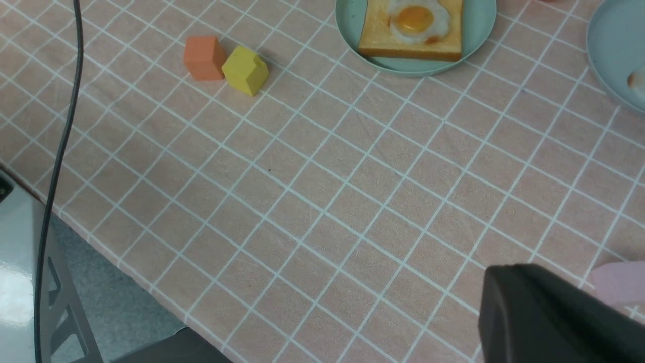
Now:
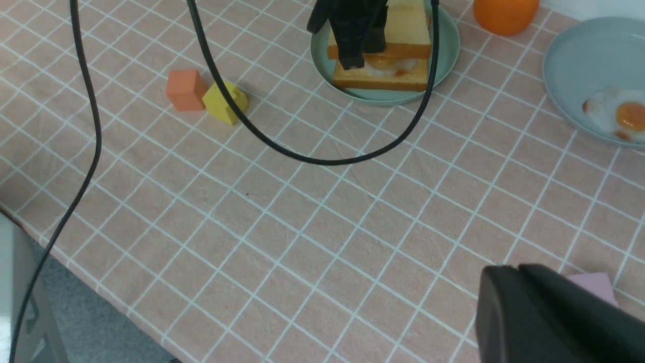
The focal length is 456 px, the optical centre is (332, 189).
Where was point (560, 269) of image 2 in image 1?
[596, 256]
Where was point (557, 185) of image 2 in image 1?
[596, 165]
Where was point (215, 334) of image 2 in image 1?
[239, 313]
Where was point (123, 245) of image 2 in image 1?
[143, 221]
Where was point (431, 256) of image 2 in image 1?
[460, 238]
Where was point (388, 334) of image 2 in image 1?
[414, 318]
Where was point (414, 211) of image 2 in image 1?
[443, 191]
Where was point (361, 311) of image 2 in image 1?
[386, 294]
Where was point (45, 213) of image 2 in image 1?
[64, 186]
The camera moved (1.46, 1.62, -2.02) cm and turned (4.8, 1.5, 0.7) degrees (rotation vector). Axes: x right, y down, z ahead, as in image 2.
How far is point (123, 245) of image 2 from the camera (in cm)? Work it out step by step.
Match in image 1: (143, 221)
Lens distortion: small
With the camera's turn undone = (143, 221) rotated by (-4.8, -1.5, -0.7) degrees = (128, 263)
Disparity in y = 263 − 245 = 18 px
Pixels from centre = 263 − 189 = 74 px
Depth = (focal length × move down − pixels from centre × move ahead) / disparity = (456 × 1.62 − 74 × (-2.02)) / 18 = (738.72 − (-149.48)) / 18 = 888.2 / 18 = 49.3 cm
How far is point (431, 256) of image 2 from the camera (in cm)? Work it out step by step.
Match in image 1: (460, 238)
Lens distortion: small
With the camera's turn undone = (460, 238) rotated by (-4.8, -1.5, -0.7) degrees = (450, 275)
Disparity in x = 450 − 431 = 19 px
Pixels from centre = 450 − 332 = 118 px
Depth = (focal length × move right − pixels from centre × move ahead) / disparity = (456 × 1.46 − 118 × (-2.02)) / 19 = (665.76 − (-238.36)) / 19 = 904.12 / 19 = 47.6 cm
